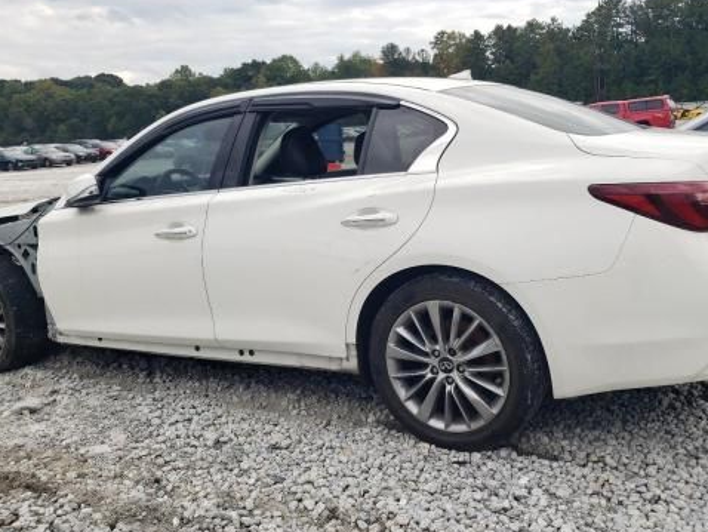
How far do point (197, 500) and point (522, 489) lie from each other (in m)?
1.26

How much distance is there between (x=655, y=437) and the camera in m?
3.15

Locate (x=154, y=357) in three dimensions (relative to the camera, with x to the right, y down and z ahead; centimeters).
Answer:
(-126, 58, 473)

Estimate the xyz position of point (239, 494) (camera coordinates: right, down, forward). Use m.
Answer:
(-0.45, 0.90, 2.96)

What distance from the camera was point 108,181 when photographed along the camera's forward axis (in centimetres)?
415

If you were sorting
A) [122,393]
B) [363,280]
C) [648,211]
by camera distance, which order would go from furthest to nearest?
[122,393], [363,280], [648,211]

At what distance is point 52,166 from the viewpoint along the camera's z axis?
152 ft

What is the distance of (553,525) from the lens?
2598 mm

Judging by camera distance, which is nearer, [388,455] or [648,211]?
[648,211]

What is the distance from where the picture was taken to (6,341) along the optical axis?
4.48m

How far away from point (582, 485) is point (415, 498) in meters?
0.65

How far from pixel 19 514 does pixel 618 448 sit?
7.94ft

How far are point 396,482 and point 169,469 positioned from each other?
0.99 m

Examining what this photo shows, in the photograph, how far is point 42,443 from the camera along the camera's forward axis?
3563 millimetres

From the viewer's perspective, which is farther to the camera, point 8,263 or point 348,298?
point 8,263

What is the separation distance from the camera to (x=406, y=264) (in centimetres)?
305

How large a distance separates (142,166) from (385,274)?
1711 mm

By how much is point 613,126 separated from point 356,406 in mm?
1859

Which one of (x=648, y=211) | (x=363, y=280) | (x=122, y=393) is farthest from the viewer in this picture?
(x=122, y=393)

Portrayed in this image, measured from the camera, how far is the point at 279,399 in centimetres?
390

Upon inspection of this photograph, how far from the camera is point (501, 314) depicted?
290 cm

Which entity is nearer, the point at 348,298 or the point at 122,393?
the point at 348,298

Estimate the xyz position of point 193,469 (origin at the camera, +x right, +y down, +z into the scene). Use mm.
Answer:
(-686, 867, 3198)
